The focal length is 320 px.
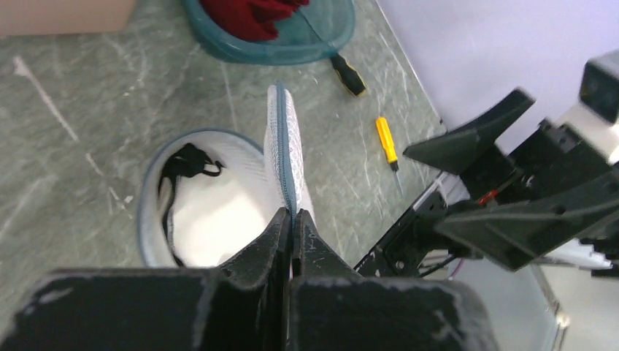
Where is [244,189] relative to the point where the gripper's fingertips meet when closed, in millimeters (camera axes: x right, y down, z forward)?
(-74, -2, 248)

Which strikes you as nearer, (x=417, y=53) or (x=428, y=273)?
(x=428, y=273)

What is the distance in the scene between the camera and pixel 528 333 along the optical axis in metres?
0.732

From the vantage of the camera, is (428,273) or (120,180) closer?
(120,180)

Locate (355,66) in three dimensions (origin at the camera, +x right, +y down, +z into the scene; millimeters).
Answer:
(85, -204, 577)

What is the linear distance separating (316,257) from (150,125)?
348 millimetres

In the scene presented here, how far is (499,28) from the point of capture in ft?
1.890

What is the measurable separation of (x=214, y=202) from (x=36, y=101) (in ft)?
0.669

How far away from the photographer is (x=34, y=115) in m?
0.311

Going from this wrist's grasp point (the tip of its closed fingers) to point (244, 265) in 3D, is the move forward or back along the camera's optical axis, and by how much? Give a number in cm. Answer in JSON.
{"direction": "back", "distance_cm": 6.8}

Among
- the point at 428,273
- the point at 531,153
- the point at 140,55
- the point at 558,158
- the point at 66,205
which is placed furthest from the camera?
the point at 428,273

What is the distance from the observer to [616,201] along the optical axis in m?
0.200

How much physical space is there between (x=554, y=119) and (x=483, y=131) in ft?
1.403

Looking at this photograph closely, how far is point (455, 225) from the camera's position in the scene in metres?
0.236

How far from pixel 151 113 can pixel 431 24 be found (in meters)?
0.579

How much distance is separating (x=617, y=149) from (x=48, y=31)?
0.520 metres

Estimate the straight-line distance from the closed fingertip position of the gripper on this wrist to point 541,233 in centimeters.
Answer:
20.1

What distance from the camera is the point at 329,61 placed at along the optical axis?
54.4 centimetres

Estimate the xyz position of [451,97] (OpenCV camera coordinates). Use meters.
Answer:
(0.321, -0.179, 0.704)

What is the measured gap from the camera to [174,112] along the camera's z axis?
0.386 m

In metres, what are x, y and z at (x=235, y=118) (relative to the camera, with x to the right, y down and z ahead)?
(-0.100, -0.081, 0.428)

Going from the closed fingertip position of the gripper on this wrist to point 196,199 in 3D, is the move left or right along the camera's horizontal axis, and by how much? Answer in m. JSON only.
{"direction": "left", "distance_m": 0.124}

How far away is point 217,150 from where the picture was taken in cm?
37.5

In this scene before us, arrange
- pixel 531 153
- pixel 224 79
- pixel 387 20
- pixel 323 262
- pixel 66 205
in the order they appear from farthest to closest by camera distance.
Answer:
pixel 387 20
pixel 224 79
pixel 66 205
pixel 531 153
pixel 323 262

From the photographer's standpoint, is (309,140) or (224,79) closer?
(224,79)

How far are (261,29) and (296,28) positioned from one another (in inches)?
5.36

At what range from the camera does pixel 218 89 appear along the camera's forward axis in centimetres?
42.3
